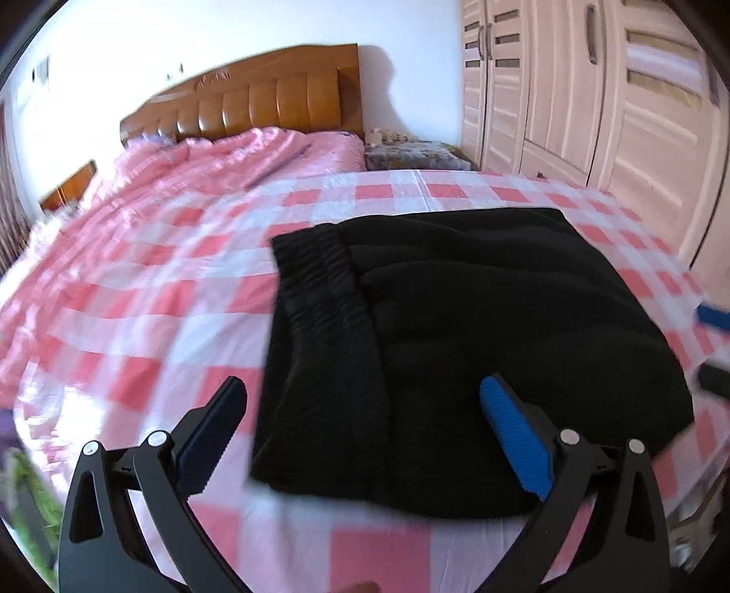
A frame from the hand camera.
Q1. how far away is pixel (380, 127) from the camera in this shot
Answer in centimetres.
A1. around 150.4 cm

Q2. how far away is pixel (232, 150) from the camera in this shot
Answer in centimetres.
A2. around 108.8 cm

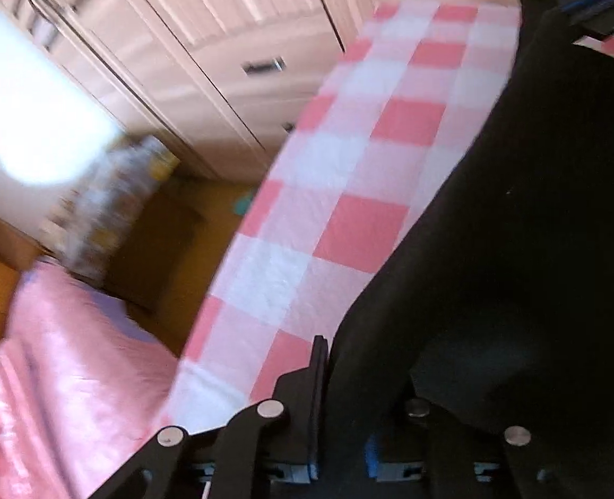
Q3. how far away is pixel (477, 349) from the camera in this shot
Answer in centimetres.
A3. around 16.4 cm

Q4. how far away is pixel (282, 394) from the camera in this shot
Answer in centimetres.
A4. around 8.8 cm

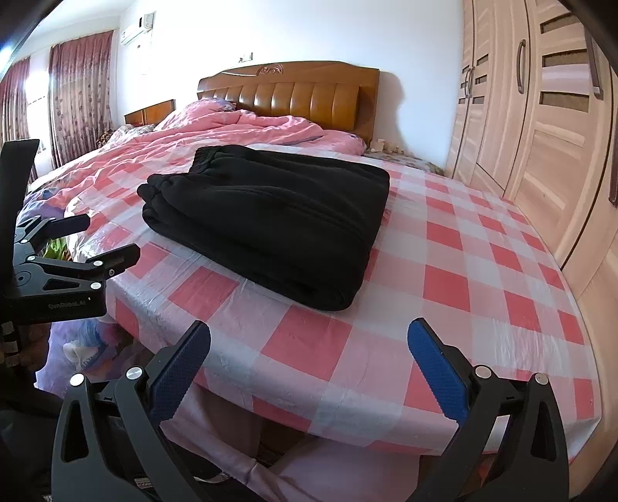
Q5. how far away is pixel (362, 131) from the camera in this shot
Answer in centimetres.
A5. around 158.2 cm

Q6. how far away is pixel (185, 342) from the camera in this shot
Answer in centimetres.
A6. around 8.4 cm

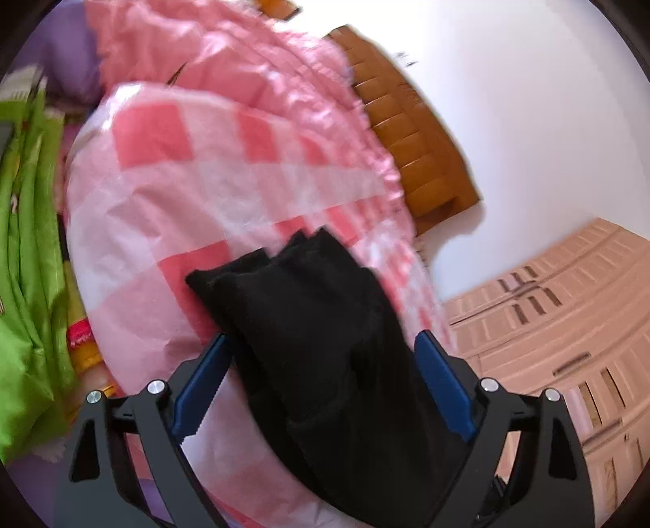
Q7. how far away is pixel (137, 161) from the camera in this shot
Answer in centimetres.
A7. around 10.1 cm

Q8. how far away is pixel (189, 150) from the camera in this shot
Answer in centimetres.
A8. around 13.4 cm

